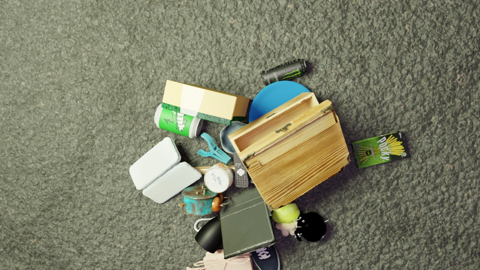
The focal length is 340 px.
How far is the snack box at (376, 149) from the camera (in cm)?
106.5
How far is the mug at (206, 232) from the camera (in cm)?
114.1
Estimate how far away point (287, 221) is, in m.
1.093
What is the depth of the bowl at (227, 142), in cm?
109.9
